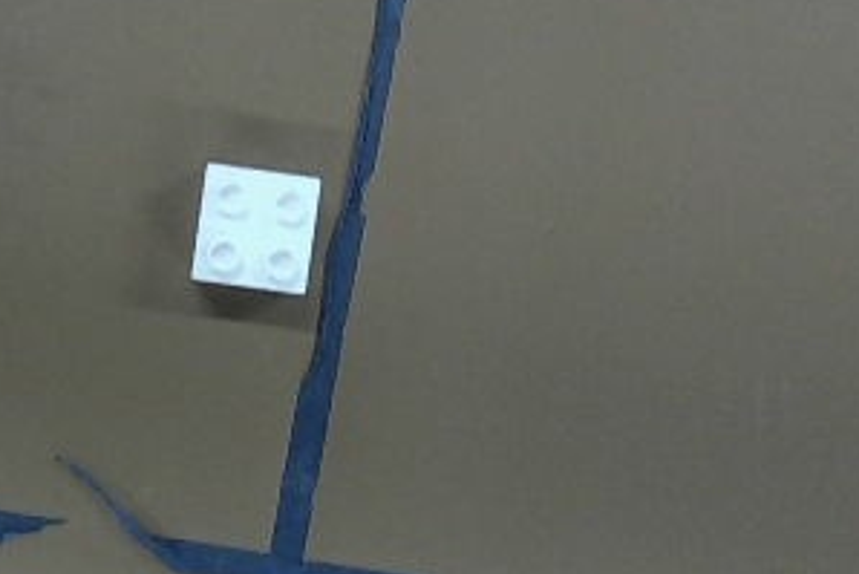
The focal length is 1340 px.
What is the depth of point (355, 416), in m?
0.39
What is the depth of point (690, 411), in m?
0.39
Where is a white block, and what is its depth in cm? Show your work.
Position in the image: (260, 214)
Edge pixels: (249, 286), (264, 171)
Apparent size = sqrt((264 - 249)^2 + (286 - 171)^2) = 116 px
Real size: about 3.1 cm
Depth = focal length * real size / apparent size = 1340 * 3.1 / 116 = 35.8 cm
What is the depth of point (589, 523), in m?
0.39
